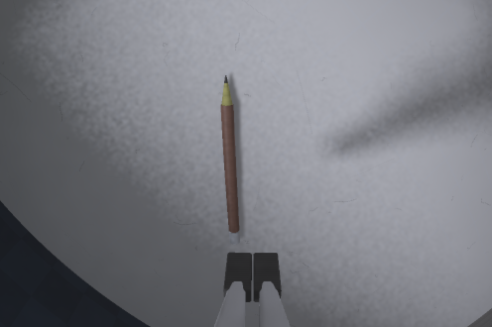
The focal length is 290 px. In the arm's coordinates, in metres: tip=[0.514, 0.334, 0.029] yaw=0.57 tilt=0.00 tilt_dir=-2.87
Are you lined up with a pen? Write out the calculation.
Pen: pixel (230, 163)
Going straight down, the gripper lands at: (253, 179)
Error right in the picture ≈ -0.015 m
Error up in the picture ≈ 0.016 m
Picture right, in the arm's axes = (cos(yaw), sin(yaw)) = (cos(0.57), sin(0.57)) = (0.842, 0.540)
Picture up, in the arm's axes = (-sin(yaw), cos(yaw)) = (-0.540, 0.842)
Move = error right × picture right + error up × picture up = -0.015 × (0.842, 0.540) + 0.016 × (-0.540, 0.842) = (-0.021, 0.005) m
Target = tip + move = (0.514, 0.334) + (-0.021, 0.005) = (0.493, 0.339) m
Distance to move = √((-0.021)² + 0.005²) = 0.022 m
Lined up (within 0.02 m)? 0.022 ≥ 0.02, so no
